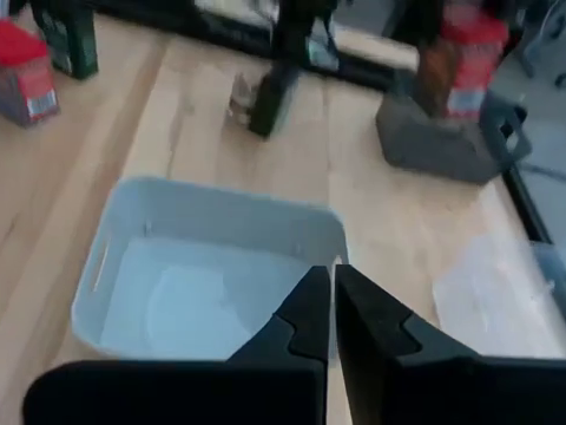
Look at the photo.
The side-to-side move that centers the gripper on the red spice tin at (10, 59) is 26.1 centimetres to the left.
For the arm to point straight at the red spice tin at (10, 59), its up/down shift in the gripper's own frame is 6.7 centimetres up.
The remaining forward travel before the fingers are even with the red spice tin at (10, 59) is 26.4 centimetres.
